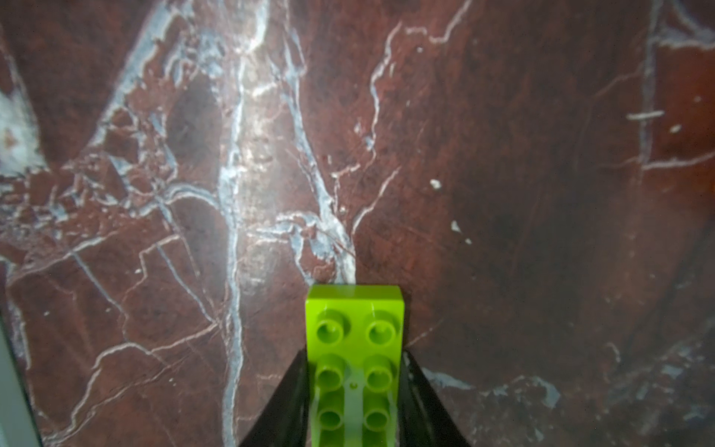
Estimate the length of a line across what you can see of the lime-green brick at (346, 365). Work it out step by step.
True span ≈ 3.0 cm
Opposite edges: (309, 365), (399, 365)
Apparent span = 399 - 309 = 90 px
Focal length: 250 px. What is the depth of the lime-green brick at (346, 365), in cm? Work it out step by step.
Distance = focal length · true span / apparent span = 250 · 3.0 / 90 = 8.3 cm
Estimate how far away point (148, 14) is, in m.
0.07
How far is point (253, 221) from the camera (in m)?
0.09
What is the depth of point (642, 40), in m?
0.07
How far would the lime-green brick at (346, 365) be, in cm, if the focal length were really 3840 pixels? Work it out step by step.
Distance = focal length · true span / apparent span = 3840 · 3.0 / 90 = 128.0 cm
